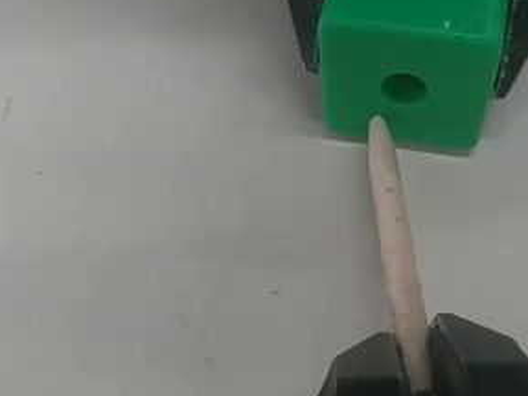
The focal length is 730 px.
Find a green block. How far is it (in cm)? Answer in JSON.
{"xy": [414, 6], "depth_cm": 11.0}
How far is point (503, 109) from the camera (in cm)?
13.7
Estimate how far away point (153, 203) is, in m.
0.130
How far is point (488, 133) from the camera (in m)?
0.135
